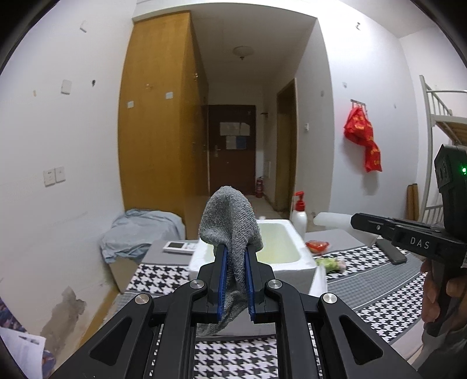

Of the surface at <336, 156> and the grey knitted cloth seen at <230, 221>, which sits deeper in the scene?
The surface at <336, 156>
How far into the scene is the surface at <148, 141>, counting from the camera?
~50.8 inches
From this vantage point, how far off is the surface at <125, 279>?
~41.8 inches
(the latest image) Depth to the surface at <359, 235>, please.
~7.0 inches
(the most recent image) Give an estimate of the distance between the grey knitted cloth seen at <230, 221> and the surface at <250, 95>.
~162.6 inches
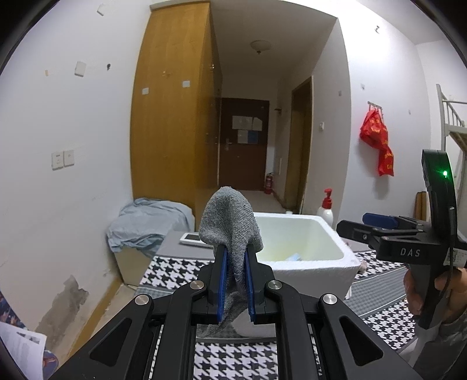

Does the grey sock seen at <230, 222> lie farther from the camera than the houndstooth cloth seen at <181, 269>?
No
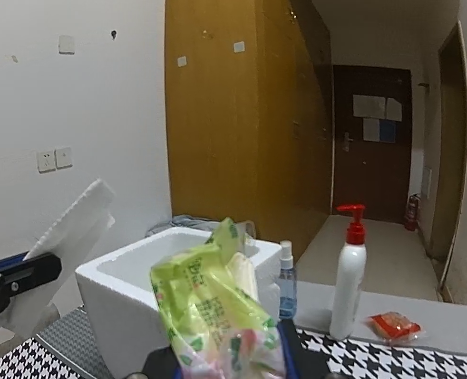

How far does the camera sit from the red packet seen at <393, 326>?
~13.9 inches
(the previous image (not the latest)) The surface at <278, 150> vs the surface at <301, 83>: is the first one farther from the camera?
Yes
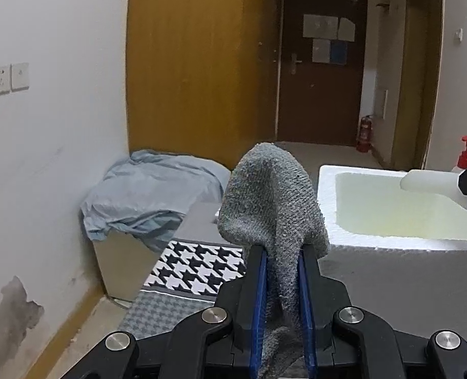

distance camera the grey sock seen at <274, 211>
~4.6 inches
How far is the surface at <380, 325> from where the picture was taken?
~2.6 inches
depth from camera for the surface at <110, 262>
~49.2 inches
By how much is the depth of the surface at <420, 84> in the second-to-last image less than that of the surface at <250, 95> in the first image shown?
26.9 inches
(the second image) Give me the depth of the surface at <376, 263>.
~16.2 inches
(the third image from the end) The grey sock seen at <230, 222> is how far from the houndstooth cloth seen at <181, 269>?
~14.0 inches
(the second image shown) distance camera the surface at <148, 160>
~52.9 inches
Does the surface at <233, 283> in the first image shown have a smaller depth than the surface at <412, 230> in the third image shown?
Yes
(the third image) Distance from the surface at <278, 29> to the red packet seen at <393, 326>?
~70.2 inches
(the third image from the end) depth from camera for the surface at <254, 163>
~152.8 inches
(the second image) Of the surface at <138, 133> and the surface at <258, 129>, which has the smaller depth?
The surface at <138, 133>
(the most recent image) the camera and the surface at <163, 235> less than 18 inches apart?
No
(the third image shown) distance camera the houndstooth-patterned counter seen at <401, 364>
~11.7 inches
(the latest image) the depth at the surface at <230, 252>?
~18.8 inches
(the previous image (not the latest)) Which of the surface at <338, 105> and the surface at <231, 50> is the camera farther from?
The surface at <338, 105>
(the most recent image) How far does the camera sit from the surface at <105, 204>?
~46.4 inches
